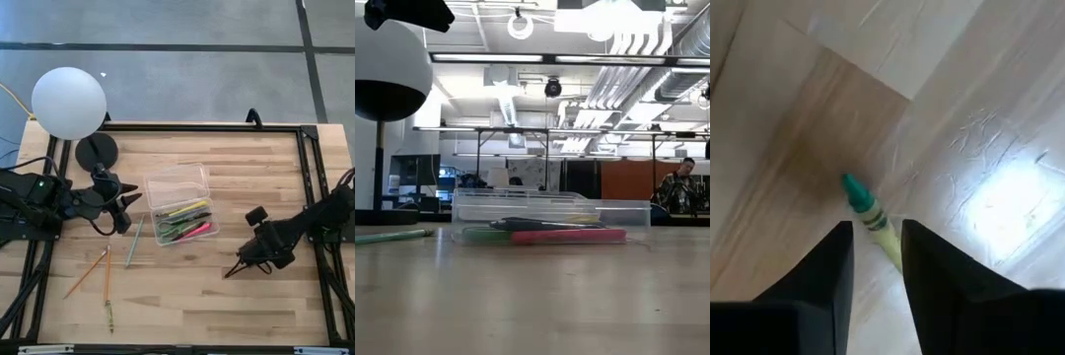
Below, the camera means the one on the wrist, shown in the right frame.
Q: Work out how far the yellow-green crayon seen at [867, 213] is from the camera's viewpoint.
A: 2 inches
B: 4 inches
A: B
